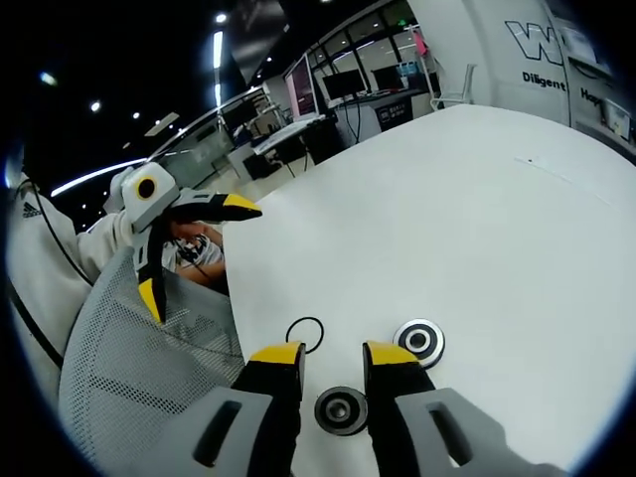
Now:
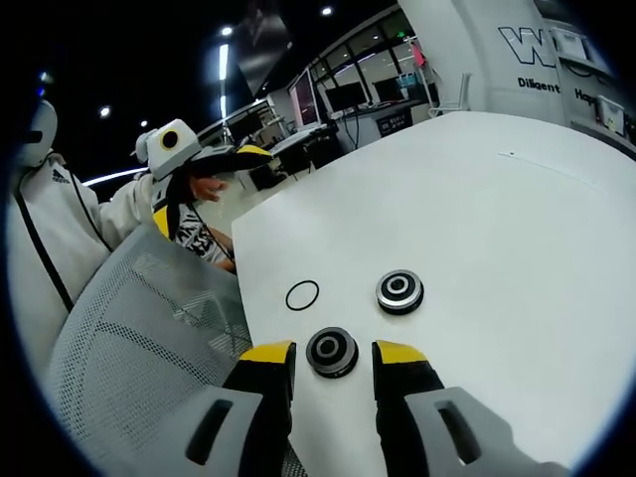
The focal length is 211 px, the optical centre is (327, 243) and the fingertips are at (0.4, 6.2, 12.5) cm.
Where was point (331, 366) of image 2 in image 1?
[342, 429]
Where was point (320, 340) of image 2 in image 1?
[329, 402]
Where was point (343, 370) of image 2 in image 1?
[354, 431]
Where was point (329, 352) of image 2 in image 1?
[340, 417]
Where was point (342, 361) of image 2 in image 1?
[354, 425]
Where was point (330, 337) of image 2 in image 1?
[339, 399]
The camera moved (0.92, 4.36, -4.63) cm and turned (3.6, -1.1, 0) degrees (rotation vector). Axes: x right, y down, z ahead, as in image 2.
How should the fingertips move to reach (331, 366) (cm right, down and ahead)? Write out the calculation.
In image 1: (342, 429)
Lens distortion: too large to triangulate
Depth by eye ≈ 14.2 cm
Right of the camera ≈ 0.3 cm
Down from the camera ≈ 9.4 cm
Offset = (right, down, depth) - fingertips = (0.3, 9.4, 14.2) - (0.4, 6.2, 12.5) = (-0.1, 3.2, 1.7) cm
Between the fingers? no
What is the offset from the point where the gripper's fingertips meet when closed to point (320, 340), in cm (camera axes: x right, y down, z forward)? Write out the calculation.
In image 1: (329, 402)
Lens distortion: too large to triangulate
Depth by eye ≈ 16.3 cm
Right of the camera ≈ -0.6 cm
Down from the camera ≈ 8.1 cm
Offset = (right, down, depth) - fingertips = (-0.6, 8.1, 16.3) - (0.4, 6.2, 12.5) = (-1.0, 1.9, 3.8) cm
Between the fingers? no
